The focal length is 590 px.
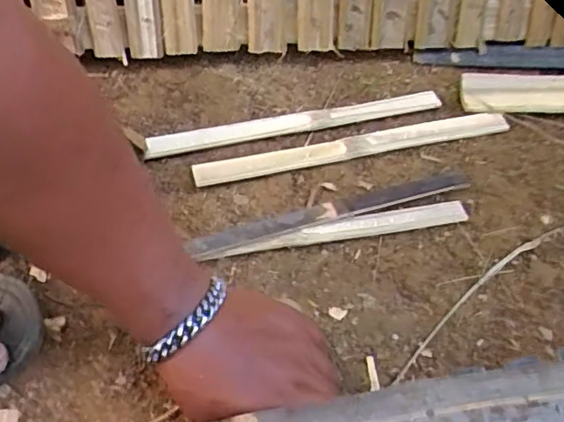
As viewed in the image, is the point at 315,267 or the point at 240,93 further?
the point at 240,93

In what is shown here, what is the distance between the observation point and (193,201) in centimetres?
55.1

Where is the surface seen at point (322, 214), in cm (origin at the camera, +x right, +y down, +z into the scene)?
(3.7, 0.4, 53.2)

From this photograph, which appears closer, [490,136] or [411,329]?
[411,329]

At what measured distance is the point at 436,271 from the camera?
1.671 feet

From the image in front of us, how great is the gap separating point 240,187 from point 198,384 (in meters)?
0.235

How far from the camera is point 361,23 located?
645mm

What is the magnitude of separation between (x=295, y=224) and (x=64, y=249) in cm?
25.8

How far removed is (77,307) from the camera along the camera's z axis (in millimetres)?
490

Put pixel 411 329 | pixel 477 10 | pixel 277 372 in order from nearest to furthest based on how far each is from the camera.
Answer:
pixel 277 372 < pixel 411 329 < pixel 477 10

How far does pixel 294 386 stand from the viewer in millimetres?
360

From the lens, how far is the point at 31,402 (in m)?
0.443

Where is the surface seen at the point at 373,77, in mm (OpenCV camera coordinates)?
(102, -149, 654)

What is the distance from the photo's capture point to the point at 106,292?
32.8cm

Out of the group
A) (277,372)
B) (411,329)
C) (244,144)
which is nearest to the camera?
(277,372)

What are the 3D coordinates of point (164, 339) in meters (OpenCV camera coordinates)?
(-0.072, 0.079, 0.360)

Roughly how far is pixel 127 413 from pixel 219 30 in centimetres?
39.7

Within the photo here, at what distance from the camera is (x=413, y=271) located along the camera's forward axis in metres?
0.510

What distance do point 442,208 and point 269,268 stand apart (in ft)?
0.561

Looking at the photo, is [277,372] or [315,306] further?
[315,306]

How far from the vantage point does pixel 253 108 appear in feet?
2.047

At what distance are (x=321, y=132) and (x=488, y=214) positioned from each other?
0.182 meters

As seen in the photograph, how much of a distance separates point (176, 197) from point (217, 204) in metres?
0.042
